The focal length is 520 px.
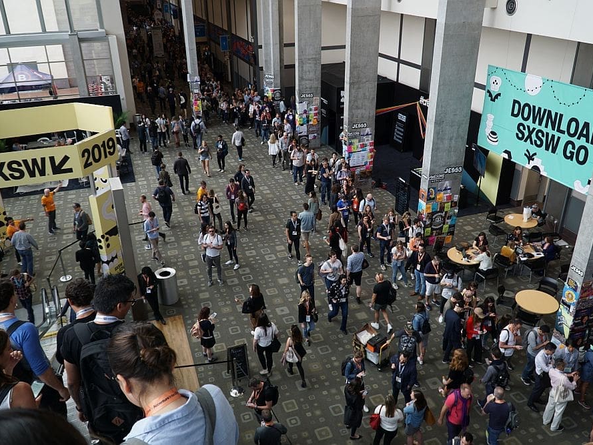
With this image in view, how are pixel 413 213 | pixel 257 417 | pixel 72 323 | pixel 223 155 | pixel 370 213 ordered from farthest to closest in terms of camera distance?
pixel 223 155
pixel 413 213
pixel 370 213
pixel 257 417
pixel 72 323

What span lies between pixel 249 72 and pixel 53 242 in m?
18.0

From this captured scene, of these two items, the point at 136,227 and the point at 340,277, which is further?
the point at 136,227

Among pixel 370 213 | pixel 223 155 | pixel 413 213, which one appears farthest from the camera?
pixel 223 155

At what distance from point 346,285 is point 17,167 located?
628cm

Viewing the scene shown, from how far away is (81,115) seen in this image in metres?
10.7

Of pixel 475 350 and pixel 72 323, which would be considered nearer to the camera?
pixel 72 323

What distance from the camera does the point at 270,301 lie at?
11.8 metres

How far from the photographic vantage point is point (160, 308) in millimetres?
11570

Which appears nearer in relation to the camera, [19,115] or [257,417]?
[257,417]

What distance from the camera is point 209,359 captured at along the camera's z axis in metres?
9.78

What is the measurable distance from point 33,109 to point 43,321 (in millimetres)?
4165

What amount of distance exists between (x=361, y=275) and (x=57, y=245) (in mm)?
8392

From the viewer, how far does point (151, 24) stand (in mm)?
50381

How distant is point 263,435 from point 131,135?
2036 cm

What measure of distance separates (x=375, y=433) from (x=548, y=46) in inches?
417

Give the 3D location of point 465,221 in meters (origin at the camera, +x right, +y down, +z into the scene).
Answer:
(4.95, -0.02, 15.46)

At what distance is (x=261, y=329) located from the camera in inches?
349

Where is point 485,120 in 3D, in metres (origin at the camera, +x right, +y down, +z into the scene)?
(4.84, -2.61, 13.46)

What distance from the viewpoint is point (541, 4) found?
11.8 meters

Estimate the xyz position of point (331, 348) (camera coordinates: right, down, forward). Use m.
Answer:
(0.68, 2.46, 10.24)

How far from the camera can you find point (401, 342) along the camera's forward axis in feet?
27.4

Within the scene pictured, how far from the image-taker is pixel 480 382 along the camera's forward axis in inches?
370
